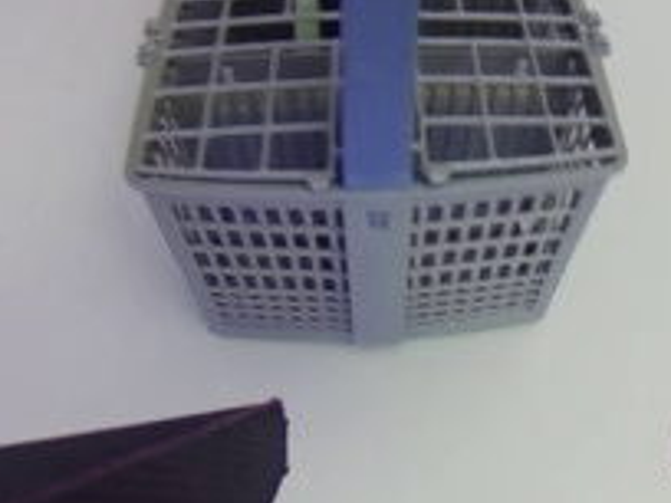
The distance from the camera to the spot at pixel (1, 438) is two hundred ninety-eight millimetres.
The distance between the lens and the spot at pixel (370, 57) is one hundred seventy-four millimetres.
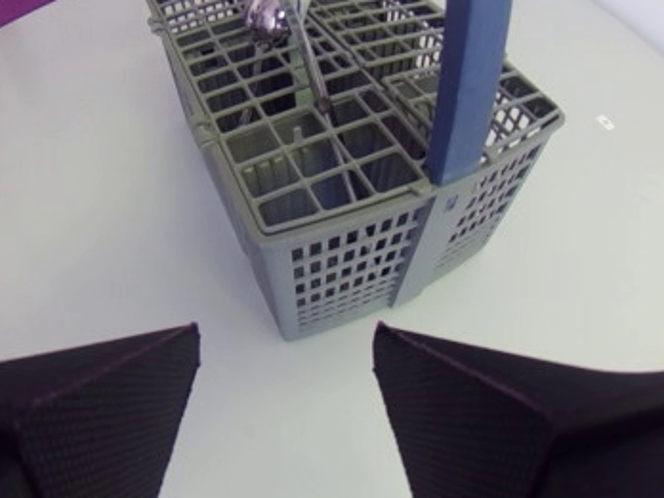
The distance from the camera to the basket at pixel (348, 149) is one hundred sixty-two millimetres.
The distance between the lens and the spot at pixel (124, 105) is three hundred forty-one millimetres.
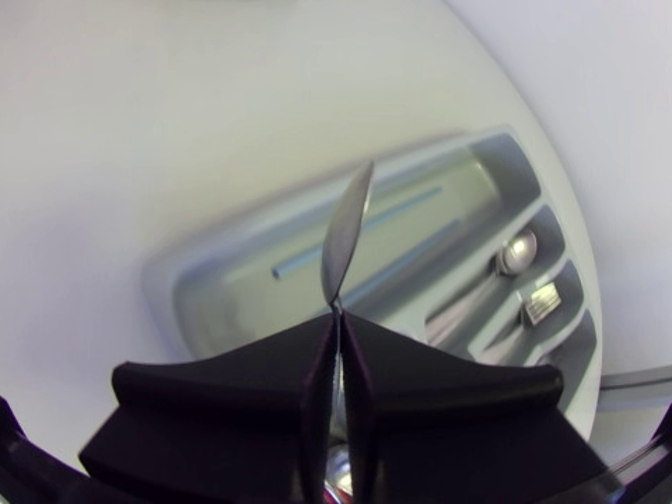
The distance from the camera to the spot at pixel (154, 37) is one hundred ninety-nine millimetres.
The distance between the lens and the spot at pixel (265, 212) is one hundred sixty-five millimetres.
